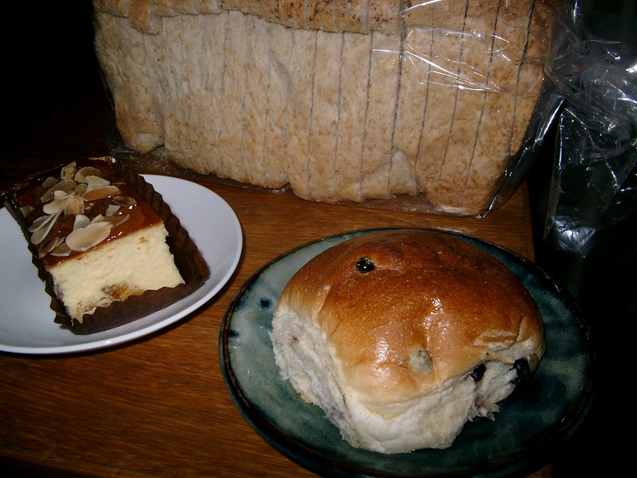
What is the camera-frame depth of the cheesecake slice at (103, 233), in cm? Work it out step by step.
Edges: (72, 162), (140, 318)
Actual size across the view ≈ 8.1 cm
Size in the image = sqrt((140 - 72)^2 + (318 - 162)^2) = 170 px
Focal length ≈ 660 px
Distance from the camera = focal length * actual size / size in the image = 660 * 8.1 / 170 = 31.4 cm
